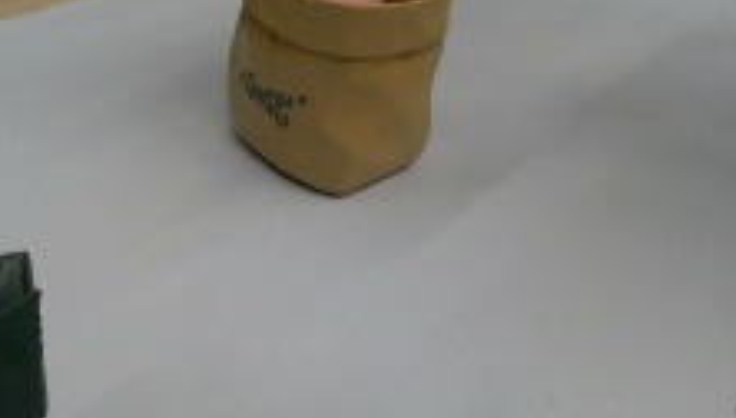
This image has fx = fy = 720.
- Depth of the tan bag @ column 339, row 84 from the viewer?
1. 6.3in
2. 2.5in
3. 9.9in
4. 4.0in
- 3
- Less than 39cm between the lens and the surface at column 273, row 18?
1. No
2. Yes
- 2
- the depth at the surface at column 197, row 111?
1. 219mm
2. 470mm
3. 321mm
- 3
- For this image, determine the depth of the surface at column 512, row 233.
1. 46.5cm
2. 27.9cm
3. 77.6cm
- 2
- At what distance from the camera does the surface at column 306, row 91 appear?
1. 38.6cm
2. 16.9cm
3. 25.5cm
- 3
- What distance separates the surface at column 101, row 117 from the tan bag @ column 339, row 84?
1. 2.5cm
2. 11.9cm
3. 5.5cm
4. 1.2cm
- 2
